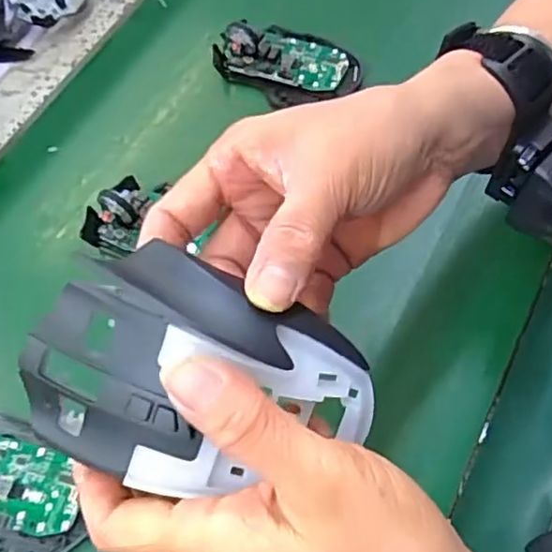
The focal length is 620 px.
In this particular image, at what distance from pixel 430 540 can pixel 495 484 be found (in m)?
0.174

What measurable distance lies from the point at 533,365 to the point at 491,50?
19.0 centimetres

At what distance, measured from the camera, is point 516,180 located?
11.30 inches

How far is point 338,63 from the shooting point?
47.9 centimetres

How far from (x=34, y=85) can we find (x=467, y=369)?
40.7 centimetres

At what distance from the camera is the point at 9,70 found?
1.795 ft

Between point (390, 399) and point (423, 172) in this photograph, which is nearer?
point (423, 172)

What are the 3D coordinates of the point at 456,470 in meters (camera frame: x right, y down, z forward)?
(0.104, 0.111, 0.337)

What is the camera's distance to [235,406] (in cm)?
18.0

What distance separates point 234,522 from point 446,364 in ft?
0.746

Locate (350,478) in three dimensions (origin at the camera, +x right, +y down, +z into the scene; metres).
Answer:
(0.022, 0.058, 0.174)

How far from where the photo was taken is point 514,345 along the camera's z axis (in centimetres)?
37.0

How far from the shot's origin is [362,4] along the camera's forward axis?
1.797 feet

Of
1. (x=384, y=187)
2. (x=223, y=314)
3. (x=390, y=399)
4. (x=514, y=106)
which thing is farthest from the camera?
(x=390, y=399)

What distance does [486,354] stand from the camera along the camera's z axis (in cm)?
37.1

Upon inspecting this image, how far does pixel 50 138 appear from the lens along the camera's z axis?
0.506 m

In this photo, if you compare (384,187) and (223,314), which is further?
(384,187)

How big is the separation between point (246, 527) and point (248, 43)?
15.79 inches

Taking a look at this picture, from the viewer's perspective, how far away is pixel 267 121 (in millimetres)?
240

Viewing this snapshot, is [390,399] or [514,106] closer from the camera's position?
[514,106]

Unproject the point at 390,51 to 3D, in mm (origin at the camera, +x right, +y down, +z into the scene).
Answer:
(109, -207, 567)

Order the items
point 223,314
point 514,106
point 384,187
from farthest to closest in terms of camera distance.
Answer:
point 514,106
point 384,187
point 223,314

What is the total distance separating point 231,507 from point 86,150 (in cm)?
37.2
